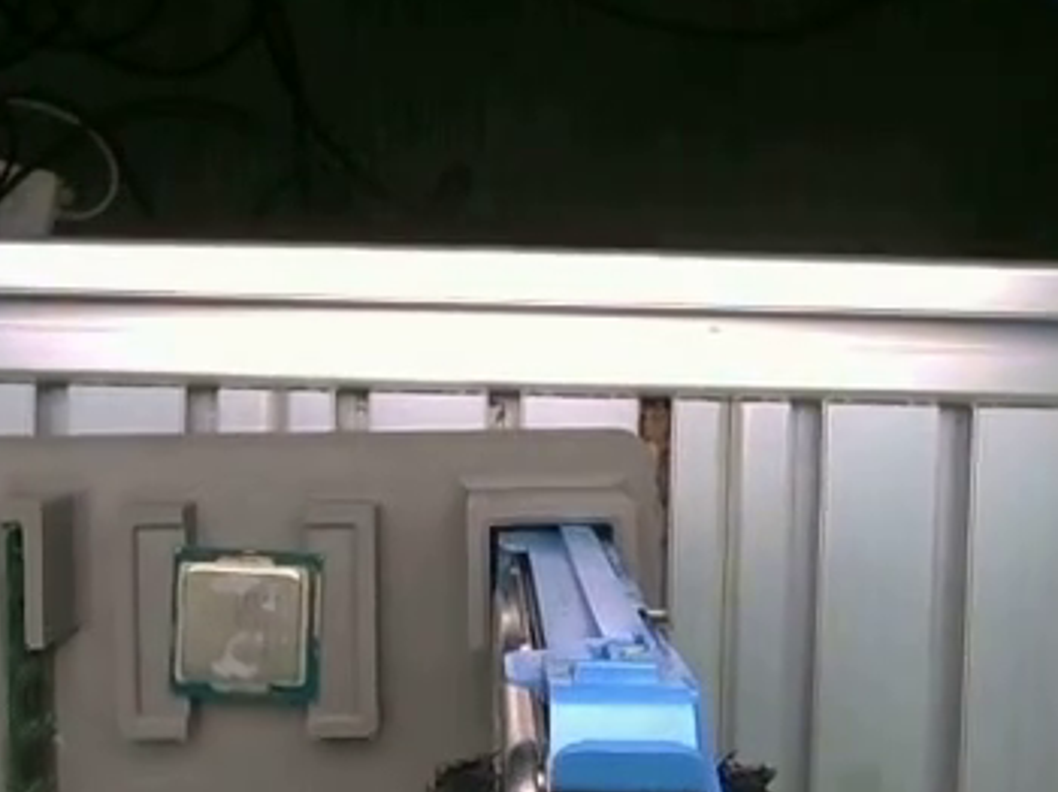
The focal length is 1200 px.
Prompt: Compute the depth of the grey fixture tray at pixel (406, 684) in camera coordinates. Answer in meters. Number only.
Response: 0.308

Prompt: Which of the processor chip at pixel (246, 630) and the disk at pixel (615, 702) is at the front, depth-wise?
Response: disk

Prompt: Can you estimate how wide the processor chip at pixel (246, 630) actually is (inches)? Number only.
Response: 1.4

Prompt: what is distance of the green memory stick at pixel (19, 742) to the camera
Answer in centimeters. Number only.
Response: 28.5

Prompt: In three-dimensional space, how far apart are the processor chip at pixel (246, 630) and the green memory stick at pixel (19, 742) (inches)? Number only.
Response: 2.3

